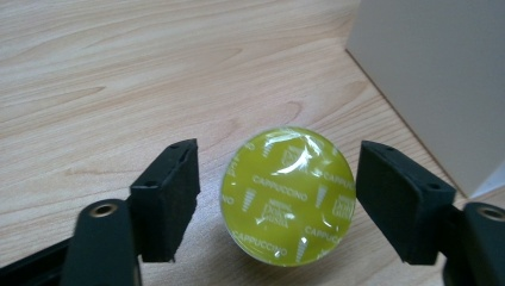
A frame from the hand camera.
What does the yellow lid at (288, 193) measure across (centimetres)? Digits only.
4.7
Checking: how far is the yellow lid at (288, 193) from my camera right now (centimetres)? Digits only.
9.4
